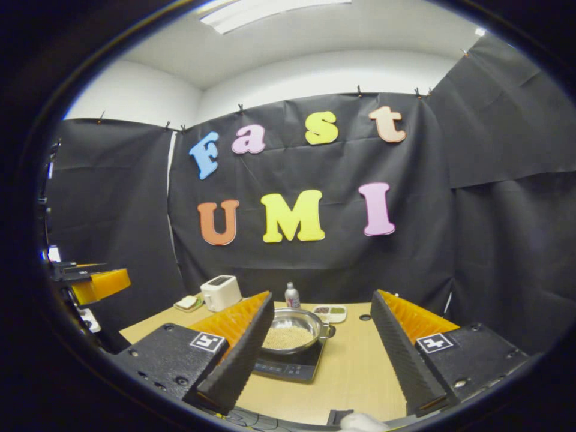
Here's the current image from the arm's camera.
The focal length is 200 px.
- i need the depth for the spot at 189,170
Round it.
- Maybe 72 cm.
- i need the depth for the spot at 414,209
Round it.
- Maybe 44 cm.
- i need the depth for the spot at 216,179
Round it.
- Maybe 66 cm.
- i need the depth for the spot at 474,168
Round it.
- Maybe 28 cm.
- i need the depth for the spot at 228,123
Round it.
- Maybe 66 cm.
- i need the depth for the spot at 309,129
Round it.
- Maybe 55 cm.
